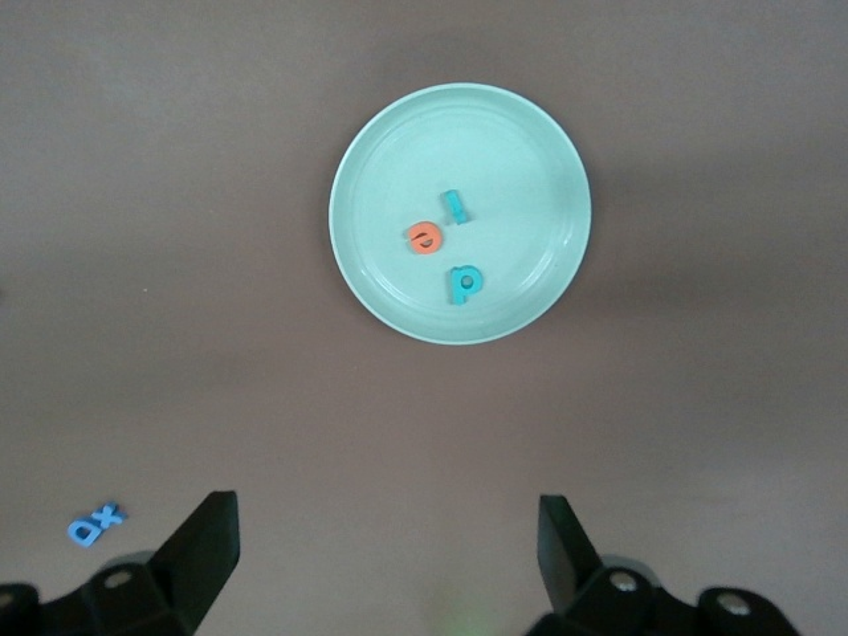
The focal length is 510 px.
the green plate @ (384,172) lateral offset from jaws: 0.019 m left
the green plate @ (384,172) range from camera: 0.394 m
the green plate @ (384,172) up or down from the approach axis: up
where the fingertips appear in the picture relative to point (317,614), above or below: above
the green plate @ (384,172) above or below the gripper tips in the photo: above
